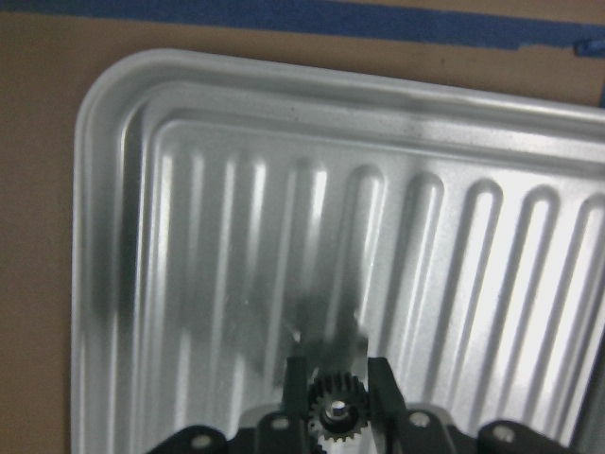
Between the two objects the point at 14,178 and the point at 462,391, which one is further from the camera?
the point at 462,391

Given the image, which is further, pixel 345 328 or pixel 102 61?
pixel 345 328

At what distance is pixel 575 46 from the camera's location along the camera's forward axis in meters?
0.141

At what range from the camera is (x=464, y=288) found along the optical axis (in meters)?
0.157

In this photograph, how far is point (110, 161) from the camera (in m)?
0.140

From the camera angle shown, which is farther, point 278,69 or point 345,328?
point 345,328

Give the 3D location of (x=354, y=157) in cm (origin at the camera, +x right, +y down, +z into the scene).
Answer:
(1.7, -2.3, 14.5)

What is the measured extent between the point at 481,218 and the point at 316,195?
5.8cm

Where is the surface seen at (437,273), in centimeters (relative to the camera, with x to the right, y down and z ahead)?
(4.7, 1.6, 15.5)

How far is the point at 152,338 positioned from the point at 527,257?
136 mm

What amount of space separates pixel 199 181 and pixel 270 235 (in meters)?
0.030

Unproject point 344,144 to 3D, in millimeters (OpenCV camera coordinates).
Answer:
(13, -27, 144)

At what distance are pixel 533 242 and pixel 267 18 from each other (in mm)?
117

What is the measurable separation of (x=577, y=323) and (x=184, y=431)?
141mm

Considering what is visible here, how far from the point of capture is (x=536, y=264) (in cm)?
15.5

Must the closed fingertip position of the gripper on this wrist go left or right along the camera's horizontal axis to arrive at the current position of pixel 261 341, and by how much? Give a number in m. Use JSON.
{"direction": "left", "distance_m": 0.027}

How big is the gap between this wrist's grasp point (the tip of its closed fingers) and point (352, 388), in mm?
16

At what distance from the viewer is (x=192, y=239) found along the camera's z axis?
150mm

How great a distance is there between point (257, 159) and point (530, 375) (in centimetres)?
12.9

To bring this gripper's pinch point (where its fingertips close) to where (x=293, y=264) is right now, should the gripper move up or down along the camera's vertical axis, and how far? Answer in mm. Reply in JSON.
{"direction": "up", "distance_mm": 45}

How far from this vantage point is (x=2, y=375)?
0.160 metres

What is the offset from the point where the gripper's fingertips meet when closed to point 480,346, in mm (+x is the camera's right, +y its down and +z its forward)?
(53, -14, 2)

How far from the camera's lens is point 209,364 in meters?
0.160

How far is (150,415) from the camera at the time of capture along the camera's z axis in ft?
0.536

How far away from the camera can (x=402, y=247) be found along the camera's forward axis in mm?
153
